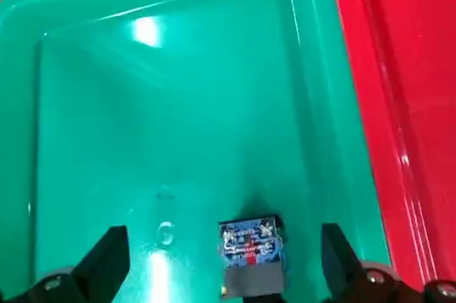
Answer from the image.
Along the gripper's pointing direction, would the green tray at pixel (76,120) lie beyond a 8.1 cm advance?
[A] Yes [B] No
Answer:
A
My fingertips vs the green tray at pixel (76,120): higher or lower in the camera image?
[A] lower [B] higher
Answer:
A
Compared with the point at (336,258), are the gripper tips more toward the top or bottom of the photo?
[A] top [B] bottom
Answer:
A
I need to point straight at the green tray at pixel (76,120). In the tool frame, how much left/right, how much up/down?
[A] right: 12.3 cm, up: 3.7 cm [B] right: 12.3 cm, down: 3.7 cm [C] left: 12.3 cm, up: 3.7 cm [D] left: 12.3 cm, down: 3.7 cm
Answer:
C
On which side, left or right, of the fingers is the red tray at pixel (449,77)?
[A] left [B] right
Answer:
B
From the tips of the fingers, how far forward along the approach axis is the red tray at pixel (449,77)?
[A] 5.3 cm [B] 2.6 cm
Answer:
A
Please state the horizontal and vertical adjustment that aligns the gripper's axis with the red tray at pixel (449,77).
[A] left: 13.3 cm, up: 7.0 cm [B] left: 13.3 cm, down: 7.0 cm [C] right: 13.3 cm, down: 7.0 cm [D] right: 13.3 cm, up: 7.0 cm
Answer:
D
